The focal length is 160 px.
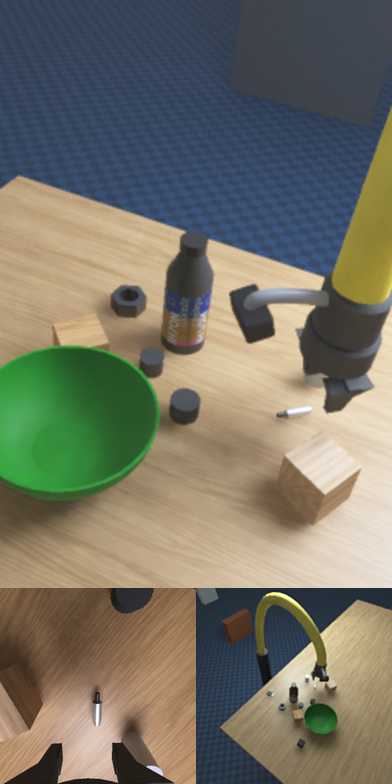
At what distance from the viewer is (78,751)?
201 mm

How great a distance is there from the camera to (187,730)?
209 millimetres

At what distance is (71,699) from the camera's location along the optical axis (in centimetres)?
17.8

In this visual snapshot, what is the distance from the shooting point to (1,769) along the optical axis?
0.197 metres

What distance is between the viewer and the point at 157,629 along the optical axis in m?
0.166

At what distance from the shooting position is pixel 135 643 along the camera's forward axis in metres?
0.167

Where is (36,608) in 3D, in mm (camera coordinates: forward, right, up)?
(145, -60, 75)

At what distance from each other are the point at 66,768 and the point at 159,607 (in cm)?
21.7

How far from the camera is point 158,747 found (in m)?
0.212

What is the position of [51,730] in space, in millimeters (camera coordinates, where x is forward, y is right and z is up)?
(188, -55, -53)

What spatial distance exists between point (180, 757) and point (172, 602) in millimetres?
189

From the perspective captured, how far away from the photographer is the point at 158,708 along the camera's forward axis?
19.5cm

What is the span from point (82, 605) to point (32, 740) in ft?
0.533

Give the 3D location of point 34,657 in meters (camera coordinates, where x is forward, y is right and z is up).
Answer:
(0.159, -0.066, 0.030)

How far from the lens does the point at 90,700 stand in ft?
0.595
